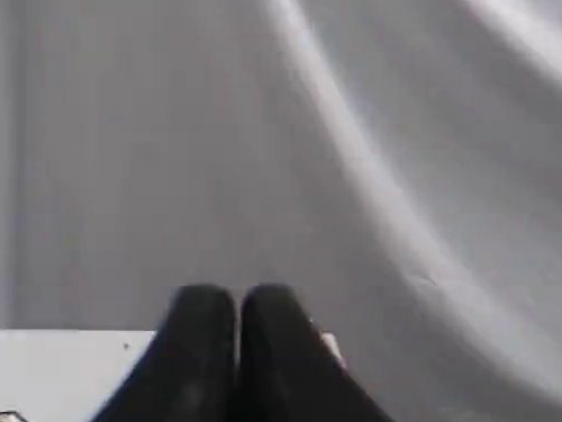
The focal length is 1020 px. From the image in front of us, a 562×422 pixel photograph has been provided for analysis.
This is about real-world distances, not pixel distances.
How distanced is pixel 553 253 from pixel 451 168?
259mm

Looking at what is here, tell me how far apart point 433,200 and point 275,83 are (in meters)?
0.35

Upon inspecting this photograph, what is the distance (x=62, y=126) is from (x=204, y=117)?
226 mm

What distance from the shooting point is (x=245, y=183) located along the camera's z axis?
1.67m

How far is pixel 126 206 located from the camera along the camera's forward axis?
1657 mm

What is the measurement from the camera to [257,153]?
1.66 meters

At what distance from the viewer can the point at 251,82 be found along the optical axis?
161.3 centimetres

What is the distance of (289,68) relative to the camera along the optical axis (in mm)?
1610

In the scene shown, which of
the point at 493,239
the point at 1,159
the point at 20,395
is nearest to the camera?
the point at 20,395

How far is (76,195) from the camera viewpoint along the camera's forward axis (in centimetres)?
163.9

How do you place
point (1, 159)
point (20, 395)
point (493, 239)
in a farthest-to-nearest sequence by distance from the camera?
point (493, 239), point (1, 159), point (20, 395)

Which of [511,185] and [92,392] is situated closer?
[92,392]

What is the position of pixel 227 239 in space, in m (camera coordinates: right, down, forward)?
(-0.089, 0.046, 1.701)

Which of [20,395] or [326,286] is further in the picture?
[326,286]

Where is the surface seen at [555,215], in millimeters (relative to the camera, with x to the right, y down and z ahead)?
(477, 5, 1813)

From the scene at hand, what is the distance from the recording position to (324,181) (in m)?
1.69

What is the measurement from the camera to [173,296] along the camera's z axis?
1.72 m

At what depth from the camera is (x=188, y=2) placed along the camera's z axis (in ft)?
5.10

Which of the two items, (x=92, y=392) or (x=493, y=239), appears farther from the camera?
(x=493, y=239)

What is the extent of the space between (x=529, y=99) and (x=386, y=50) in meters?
0.26

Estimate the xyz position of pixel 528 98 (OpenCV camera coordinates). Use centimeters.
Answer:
(41.1, -18.8, 170.9)

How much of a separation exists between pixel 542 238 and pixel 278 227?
47.6 cm

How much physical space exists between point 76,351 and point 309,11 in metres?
0.86
